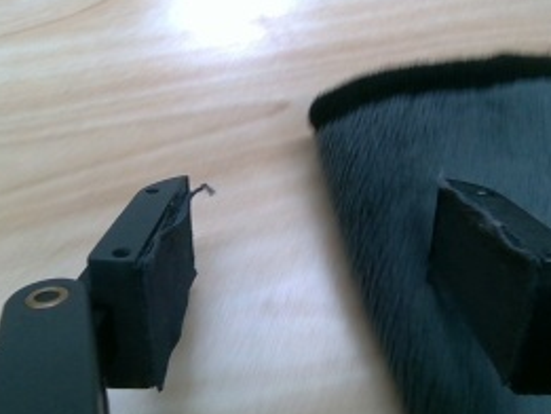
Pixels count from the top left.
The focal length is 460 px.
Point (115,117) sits 134 mm from the camera.
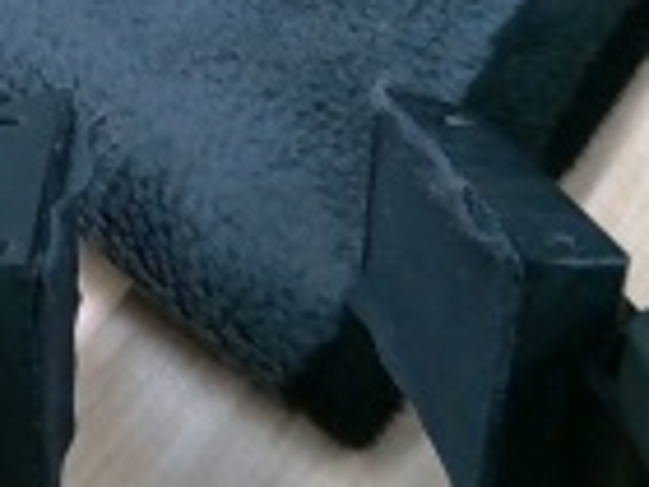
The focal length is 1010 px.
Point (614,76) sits 148 mm from the camera.
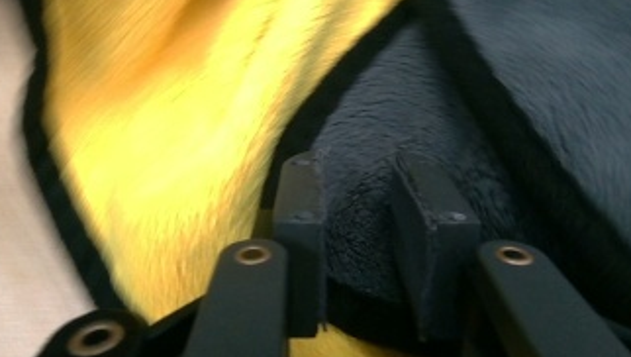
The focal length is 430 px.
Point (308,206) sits 78 mm from the camera.
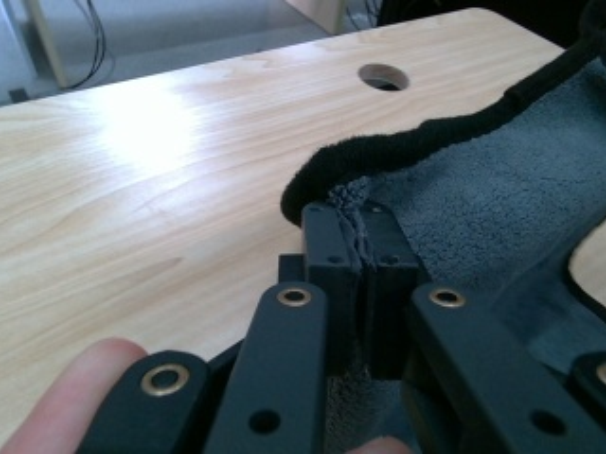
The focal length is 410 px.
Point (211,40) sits 1636 mm from the camera.
